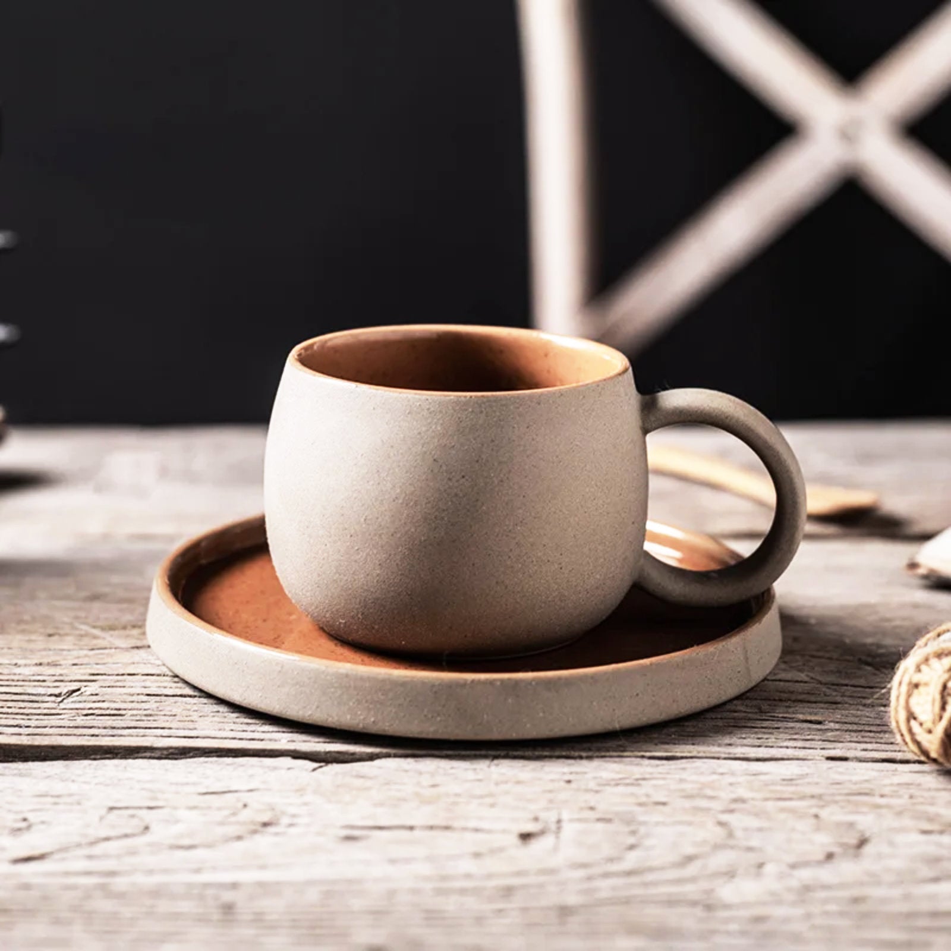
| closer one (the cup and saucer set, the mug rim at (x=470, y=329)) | the cup and saucer set |
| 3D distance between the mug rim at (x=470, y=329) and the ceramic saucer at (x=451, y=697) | 116 mm |
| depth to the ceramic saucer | 437 mm |
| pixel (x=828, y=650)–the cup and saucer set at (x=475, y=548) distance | 114 mm |
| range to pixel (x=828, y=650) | 507 mm |
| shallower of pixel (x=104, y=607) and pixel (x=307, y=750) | pixel (x=307, y=750) |
